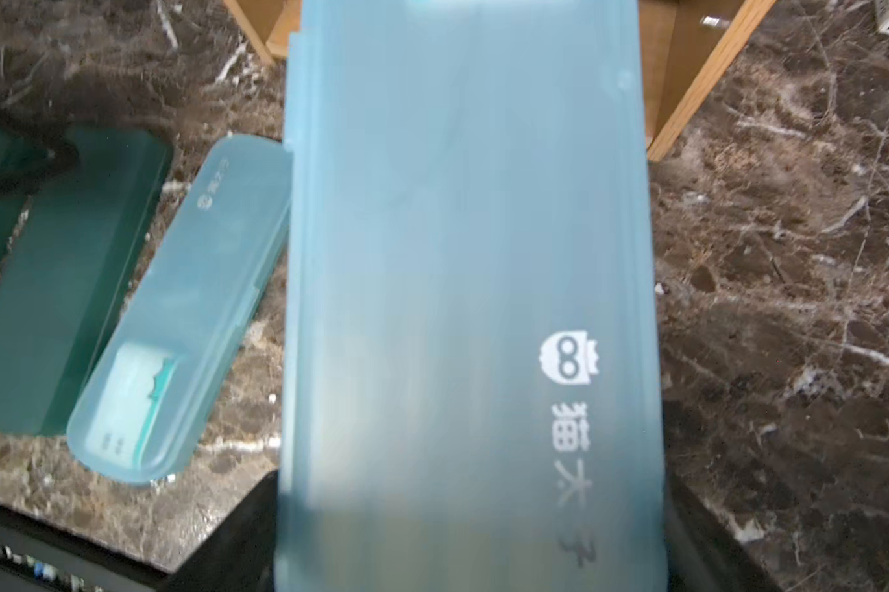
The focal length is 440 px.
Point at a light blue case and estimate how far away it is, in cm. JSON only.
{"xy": [151, 393], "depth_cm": 26.4}
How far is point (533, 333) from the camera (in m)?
0.081
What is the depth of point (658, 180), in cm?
30.8
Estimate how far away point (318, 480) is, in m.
0.078
